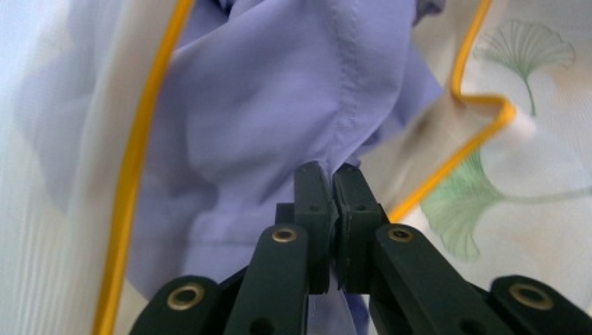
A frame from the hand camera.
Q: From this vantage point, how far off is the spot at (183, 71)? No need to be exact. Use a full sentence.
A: The distance from the camera to the spot at (183, 71) is 127 millimetres.
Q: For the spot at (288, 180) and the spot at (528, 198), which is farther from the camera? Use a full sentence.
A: Of the spot at (288, 180) and the spot at (528, 198), the more remote from the camera is the spot at (528, 198).
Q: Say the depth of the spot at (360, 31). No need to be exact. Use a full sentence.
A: The distance between the lens and the spot at (360, 31) is 104 millimetres.
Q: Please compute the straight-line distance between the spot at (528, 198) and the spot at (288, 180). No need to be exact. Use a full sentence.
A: Taking depth into account, the spot at (528, 198) and the spot at (288, 180) are 128 millimetres apart.
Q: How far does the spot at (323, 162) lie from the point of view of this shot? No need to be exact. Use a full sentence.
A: The distance from the camera to the spot at (323, 162) is 114 millimetres.
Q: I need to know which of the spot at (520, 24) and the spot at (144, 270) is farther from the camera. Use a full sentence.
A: Between the spot at (520, 24) and the spot at (144, 270), the greater distance from the camera belongs to the spot at (520, 24).
